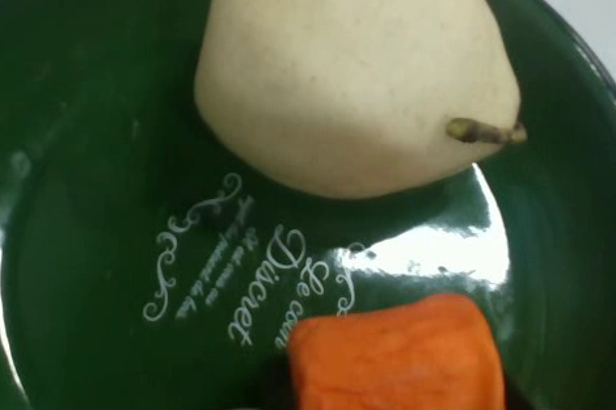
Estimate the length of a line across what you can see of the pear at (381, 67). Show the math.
True span ≈ 8.4 cm
Endpoints: (197, 67), (511, 67)
Apparent span = 511 − 197 = 314 px
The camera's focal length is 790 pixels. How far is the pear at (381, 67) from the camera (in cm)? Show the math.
Depth = focal length × true span ÷ apparent span = 790 × 8.4 ÷ 314 = 21.1 cm
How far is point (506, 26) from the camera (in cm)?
23.7
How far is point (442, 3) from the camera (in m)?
0.200
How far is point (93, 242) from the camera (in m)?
0.235
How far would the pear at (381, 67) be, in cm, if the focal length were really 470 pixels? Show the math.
Depth = focal length × true span ÷ apparent span = 470 × 8.4 ÷ 314 = 12.6 cm
